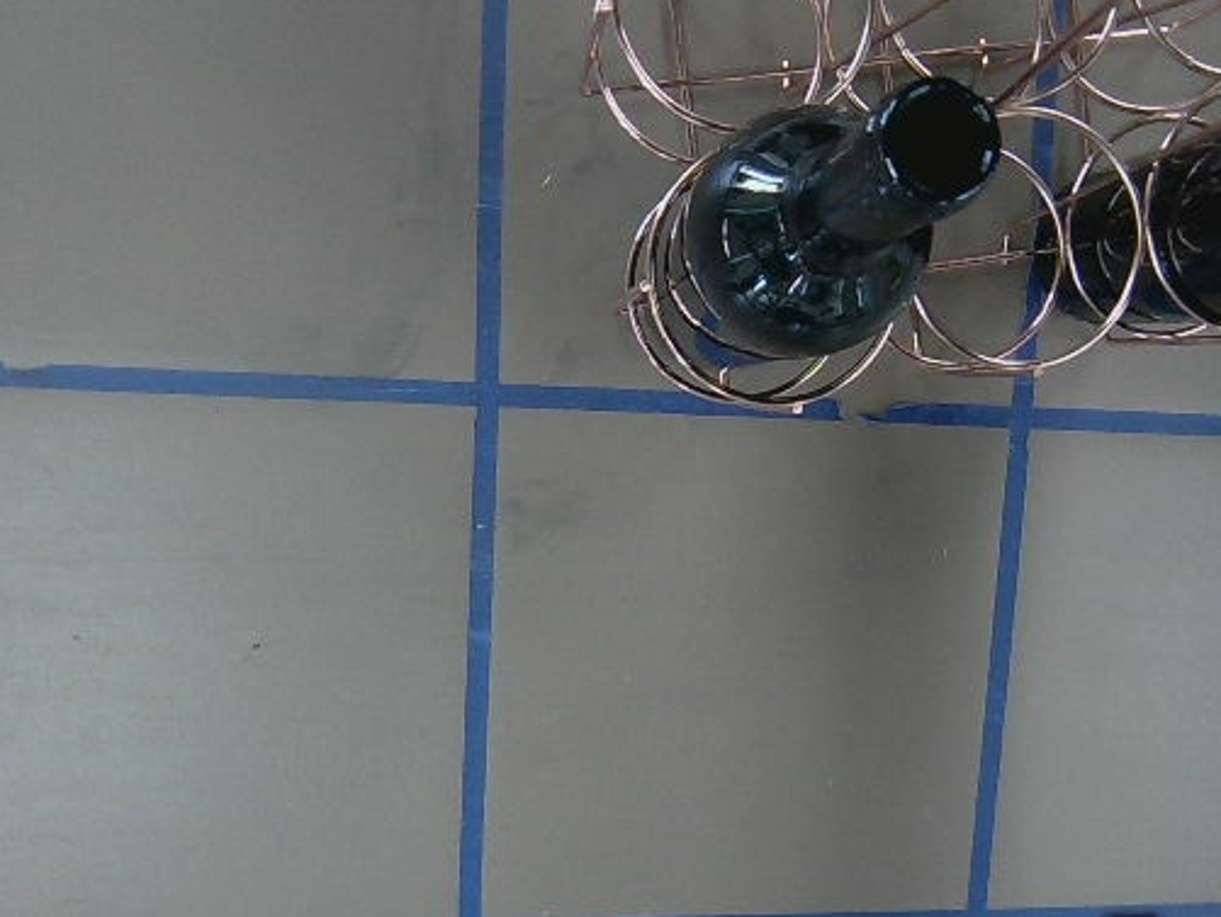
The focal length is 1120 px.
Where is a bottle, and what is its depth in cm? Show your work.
Location: (816, 207)
Edges: (821, 105), (875, 337)
Apparent span = √((875 - 821)² + (337 - 105)²) = 238 px
Physical span ≈ 6.6 cm
Depth = focal length × physical span / apparent span = 1120 × 6.6 / 238 = 31.1 cm
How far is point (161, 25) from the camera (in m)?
0.436
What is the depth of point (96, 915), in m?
0.481
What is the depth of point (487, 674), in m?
0.490
